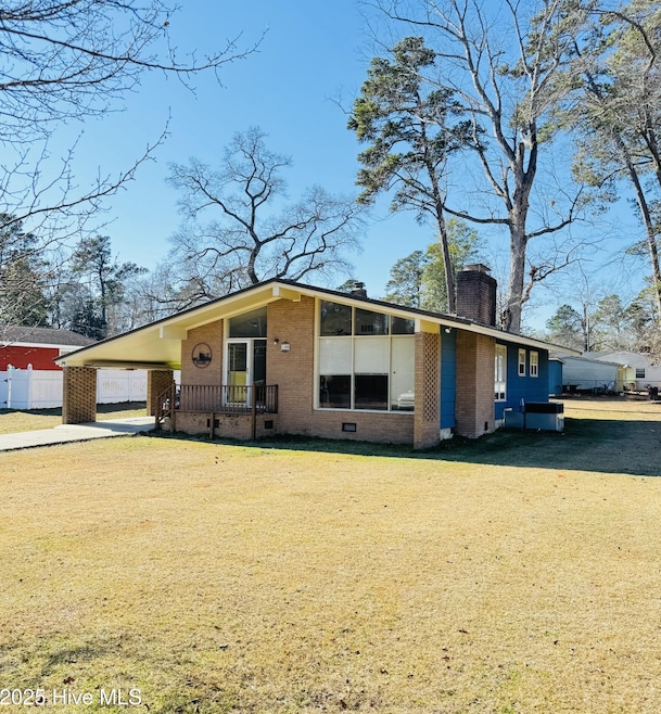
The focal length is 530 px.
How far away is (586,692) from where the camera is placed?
2549 millimetres

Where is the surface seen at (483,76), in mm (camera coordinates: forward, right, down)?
(23353, 6717, -12321)

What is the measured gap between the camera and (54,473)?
7.97 m

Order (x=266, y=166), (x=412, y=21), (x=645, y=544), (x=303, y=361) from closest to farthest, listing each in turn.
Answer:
(x=645, y=544), (x=303, y=361), (x=412, y=21), (x=266, y=166)

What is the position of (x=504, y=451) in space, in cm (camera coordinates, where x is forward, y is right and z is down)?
(1057, 345, 189)

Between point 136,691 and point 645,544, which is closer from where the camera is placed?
point 136,691

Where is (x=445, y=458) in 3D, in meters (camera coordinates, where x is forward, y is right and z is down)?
(9.63, 2.08, 1.84)

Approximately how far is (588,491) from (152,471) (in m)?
6.28

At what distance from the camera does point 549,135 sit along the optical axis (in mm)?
21003

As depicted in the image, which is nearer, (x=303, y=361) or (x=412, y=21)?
(x=303, y=361)

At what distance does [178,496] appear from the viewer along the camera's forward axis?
653 centimetres

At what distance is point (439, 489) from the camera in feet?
22.9

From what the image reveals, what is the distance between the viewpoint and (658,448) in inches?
437

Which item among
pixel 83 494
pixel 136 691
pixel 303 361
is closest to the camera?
pixel 136 691

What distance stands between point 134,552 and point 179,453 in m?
5.93

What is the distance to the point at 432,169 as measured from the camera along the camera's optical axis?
24647mm

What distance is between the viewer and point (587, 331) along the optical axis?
5652 cm

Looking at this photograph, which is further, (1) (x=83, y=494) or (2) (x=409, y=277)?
(2) (x=409, y=277)

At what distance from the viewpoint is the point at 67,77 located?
2.74m

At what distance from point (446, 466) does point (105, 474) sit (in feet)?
17.6

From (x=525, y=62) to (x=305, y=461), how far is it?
21.1m

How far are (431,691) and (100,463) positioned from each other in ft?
25.2

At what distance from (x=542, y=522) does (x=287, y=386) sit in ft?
25.3
